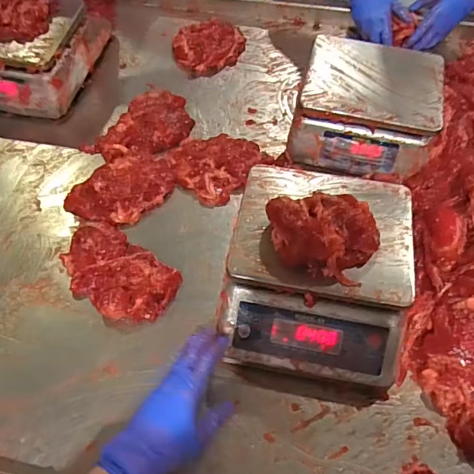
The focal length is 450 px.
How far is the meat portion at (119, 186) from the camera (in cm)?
73.7
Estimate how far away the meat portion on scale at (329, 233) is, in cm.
54.6
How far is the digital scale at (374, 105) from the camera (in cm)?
76.0
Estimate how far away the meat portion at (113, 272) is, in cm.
64.1
